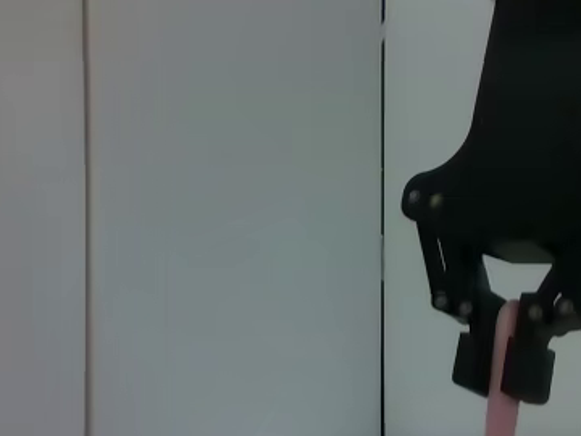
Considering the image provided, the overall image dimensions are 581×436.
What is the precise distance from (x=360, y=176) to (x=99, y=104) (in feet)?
1.093

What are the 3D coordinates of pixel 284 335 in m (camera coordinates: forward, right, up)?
(0.784, -0.005, -0.094)

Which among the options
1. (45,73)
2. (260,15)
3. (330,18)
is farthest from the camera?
(330,18)

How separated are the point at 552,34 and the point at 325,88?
0.505 m

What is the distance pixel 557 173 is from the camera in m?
0.321

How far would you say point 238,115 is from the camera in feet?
2.400

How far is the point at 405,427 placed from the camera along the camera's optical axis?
92.3cm

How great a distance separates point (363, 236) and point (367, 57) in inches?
6.42

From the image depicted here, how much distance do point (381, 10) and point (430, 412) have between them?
37.6cm

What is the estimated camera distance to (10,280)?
55.1cm

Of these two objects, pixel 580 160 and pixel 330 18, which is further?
pixel 330 18

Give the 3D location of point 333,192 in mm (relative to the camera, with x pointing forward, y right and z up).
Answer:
(849, 37, 22)

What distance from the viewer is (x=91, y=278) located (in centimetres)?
60.4

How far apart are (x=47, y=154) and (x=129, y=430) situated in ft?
0.618

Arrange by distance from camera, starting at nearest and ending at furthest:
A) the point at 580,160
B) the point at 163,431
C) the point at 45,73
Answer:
the point at 580,160
the point at 45,73
the point at 163,431

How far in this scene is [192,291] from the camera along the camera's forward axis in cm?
68.7

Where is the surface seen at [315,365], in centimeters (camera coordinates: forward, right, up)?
(82.4, 2.1, -12.5)

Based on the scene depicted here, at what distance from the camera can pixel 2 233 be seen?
54.7 cm

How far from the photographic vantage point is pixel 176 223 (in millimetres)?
672

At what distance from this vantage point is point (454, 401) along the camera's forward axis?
0.897 metres

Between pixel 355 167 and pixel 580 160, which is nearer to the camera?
pixel 580 160

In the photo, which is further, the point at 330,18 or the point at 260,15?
the point at 330,18

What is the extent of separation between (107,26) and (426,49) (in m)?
0.383
